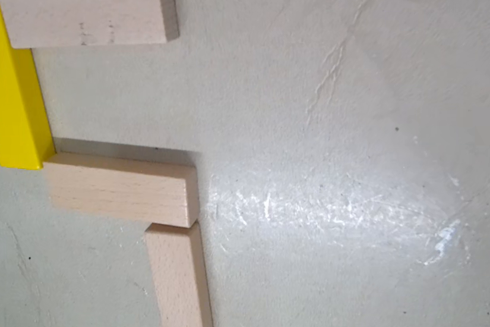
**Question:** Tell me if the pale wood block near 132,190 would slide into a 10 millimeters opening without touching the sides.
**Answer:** no

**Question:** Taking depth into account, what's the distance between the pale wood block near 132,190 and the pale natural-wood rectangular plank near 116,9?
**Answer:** approx. 90 millimeters

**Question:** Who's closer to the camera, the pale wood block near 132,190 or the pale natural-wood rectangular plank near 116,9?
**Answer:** the pale natural-wood rectangular plank

